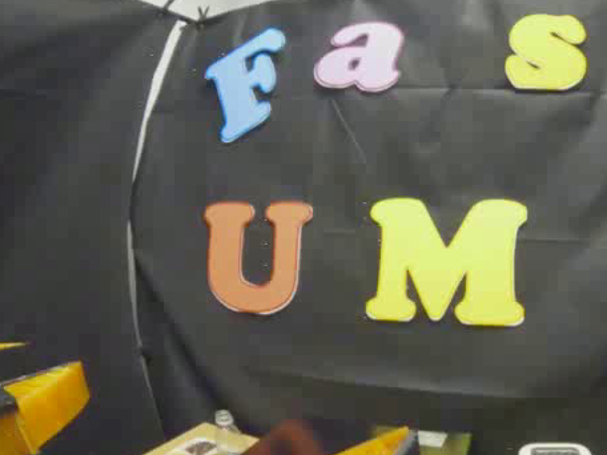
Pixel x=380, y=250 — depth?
Approximately 93.6 centimetres.
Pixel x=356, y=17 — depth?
Approximately 105.5 centimetres.
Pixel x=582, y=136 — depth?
Approximately 74.6 centimetres.
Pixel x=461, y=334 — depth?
Approximately 82.1 centimetres.
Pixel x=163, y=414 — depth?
Approximately 121.1 centimetres.
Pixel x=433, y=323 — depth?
Approximately 85.6 centimetres.
